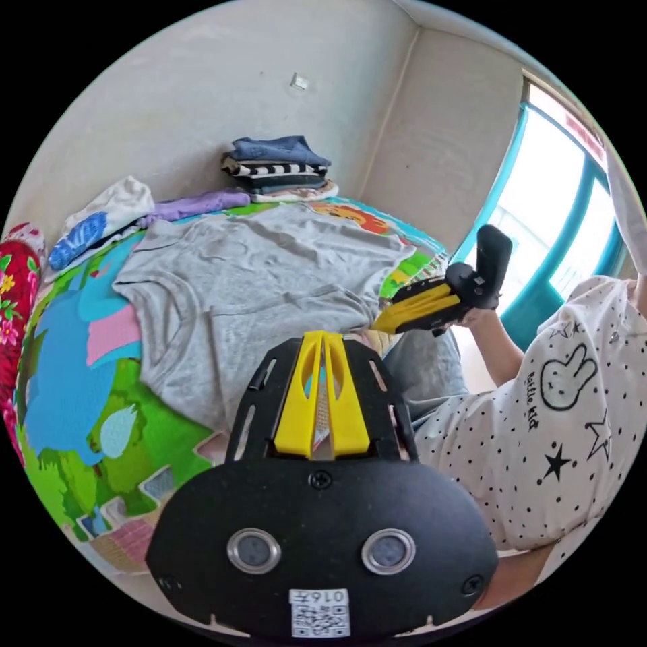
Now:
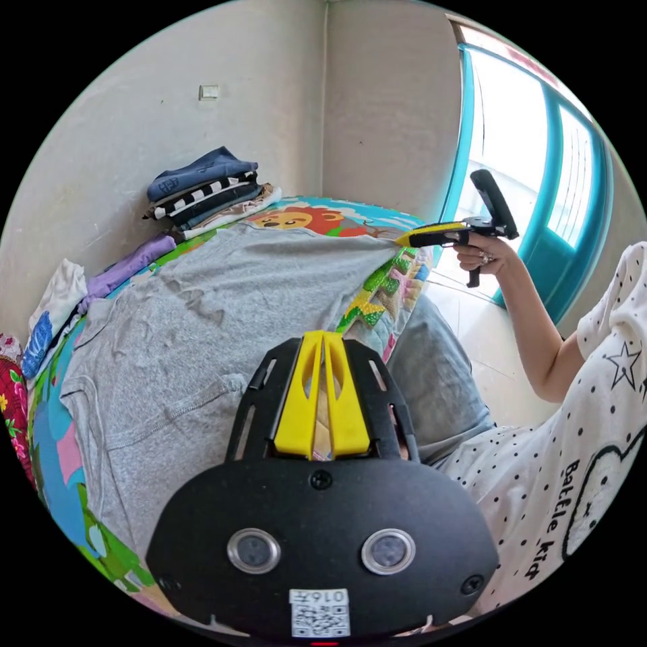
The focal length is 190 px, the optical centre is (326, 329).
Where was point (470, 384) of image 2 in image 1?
[458, 365]
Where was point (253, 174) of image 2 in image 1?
[324, 169]
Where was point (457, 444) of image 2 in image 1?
[443, 402]
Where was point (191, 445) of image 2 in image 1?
[314, 313]
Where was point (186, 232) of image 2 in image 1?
[258, 196]
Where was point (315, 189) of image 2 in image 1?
[357, 196]
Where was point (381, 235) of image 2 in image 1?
[415, 247]
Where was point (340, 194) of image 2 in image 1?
[380, 206]
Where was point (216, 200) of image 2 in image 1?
[290, 179]
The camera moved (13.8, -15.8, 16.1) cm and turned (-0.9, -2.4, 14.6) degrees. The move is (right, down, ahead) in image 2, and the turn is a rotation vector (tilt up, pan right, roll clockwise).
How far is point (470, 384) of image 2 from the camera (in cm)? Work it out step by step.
Match in image 1: (458, 365)
Lens distortion: too large to triangulate
Depth ~ 42.5 cm
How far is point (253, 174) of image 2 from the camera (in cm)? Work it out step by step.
Match in image 1: (324, 169)
Lens distortion: too large to triangulate
Depth ~ 68.5 cm
